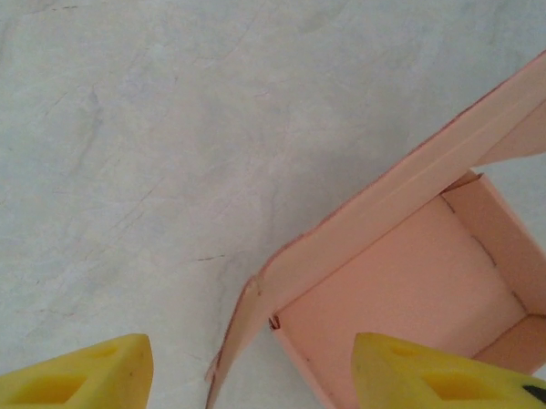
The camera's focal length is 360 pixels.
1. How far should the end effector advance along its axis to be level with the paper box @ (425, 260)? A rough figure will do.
138 millimetres forward.
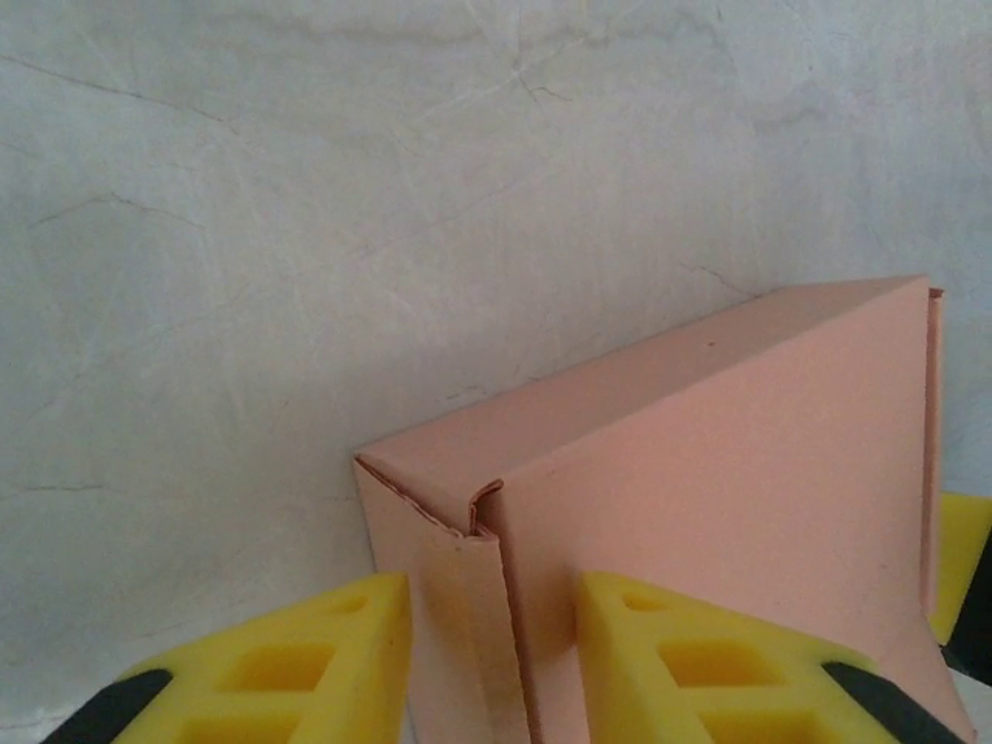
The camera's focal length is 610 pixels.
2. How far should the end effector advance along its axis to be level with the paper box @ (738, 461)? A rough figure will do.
26 millimetres forward.
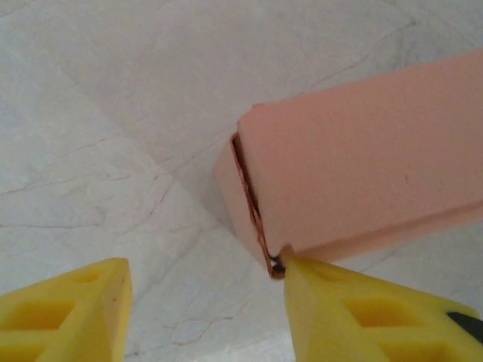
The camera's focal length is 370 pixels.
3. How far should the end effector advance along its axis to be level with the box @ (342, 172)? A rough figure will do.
12 millimetres forward.
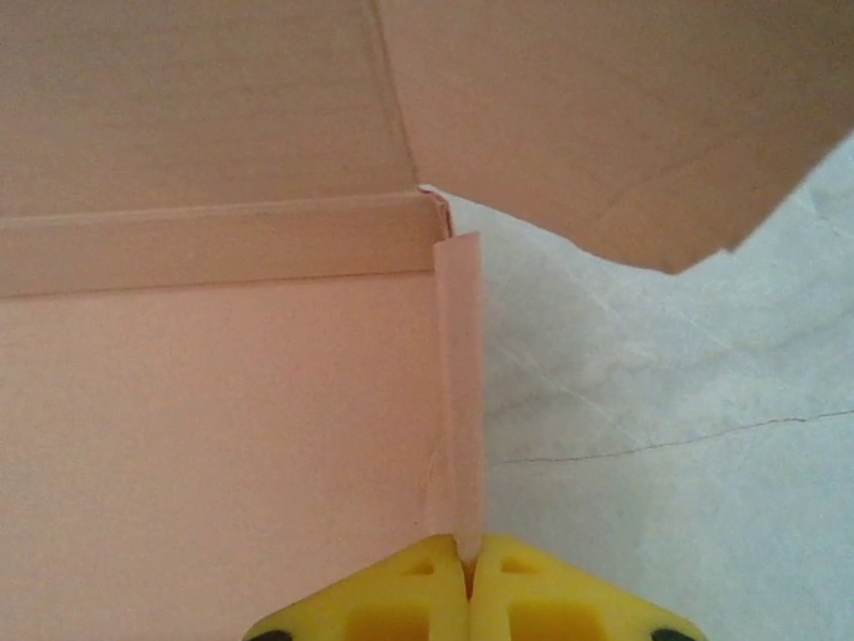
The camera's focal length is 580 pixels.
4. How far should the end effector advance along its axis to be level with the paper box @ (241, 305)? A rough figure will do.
46 millimetres forward.
